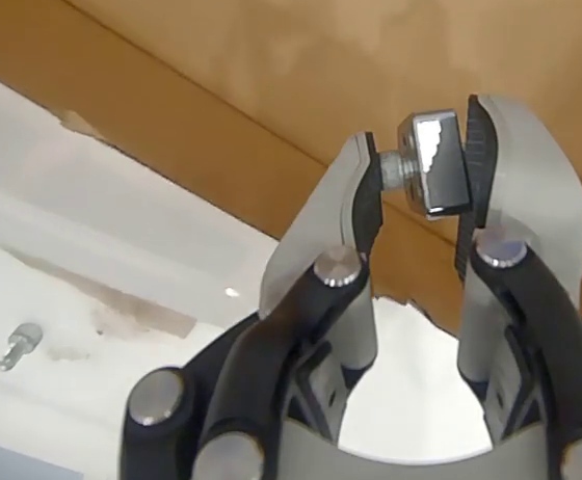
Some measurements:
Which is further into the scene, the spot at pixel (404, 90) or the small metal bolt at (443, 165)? The spot at pixel (404, 90)
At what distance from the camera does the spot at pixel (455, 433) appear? 0.302 meters
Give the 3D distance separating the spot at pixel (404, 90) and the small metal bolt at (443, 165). 0.090 meters
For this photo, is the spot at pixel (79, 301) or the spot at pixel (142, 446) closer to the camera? The spot at pixel (142, 446)
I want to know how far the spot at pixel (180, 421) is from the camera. 0.081 meters
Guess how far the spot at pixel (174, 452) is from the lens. 0.078 meters
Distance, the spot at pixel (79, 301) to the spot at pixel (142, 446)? 0.209 meters
